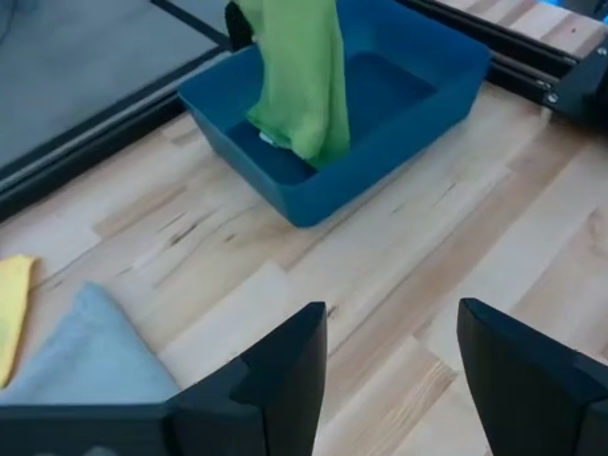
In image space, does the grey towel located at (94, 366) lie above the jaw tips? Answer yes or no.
No.
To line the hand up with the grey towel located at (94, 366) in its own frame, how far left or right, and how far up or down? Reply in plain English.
It's 7.7 in left and 5.2 in down.
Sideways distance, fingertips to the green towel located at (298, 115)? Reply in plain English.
It comes to 2.3 in left.
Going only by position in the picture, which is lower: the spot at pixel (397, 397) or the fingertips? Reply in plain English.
The spot at pixel (397, 397) is lower in the picture.
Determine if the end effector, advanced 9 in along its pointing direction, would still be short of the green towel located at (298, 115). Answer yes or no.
yes
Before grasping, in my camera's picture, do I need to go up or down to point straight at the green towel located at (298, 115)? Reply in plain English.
Direction: up.
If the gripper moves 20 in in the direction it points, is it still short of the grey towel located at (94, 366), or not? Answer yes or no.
no
